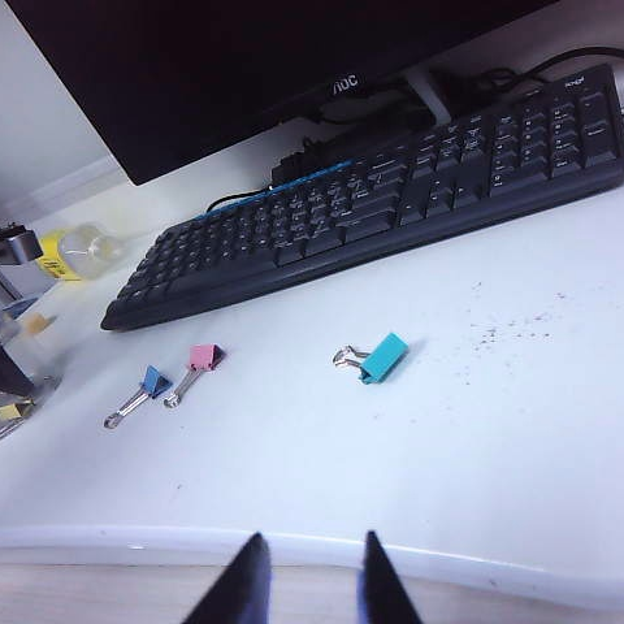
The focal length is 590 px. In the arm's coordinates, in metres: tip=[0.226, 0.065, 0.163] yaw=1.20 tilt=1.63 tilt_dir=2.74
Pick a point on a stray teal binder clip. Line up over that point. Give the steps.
Stray teal binder clip: pixel (376, 364)
Going straight down, the gripper lands: below the picture
Error right in the picture: about -0.029 m
Error up in the picture: about 0.180 m
Picture right, in the arm's axes = (cos(yaw), sin(yaw)) = (cos(1.20), sin(1.20)) = (0.362, 0.932)
Picture up, in the arm's axes = (-sin(yaw), cos(yaw)) = (-0.932, 0.362)
Move = error right * picture right + error up * picture up = -0.029 * (0.362, 0.932) + 0.180 * (-0.932, 0.362) = (-0.178, 0.038) m
New position = tip + move = (0.226, 0.065) + (-0.178, 0.038) = (0.048, 0.103) m
Length of the move = sqrt((-0.178)^2 + 0.038^2) = 0.182 m
Lined up before moving (within 0.02 m)? 0.182 >= 0.02, so no
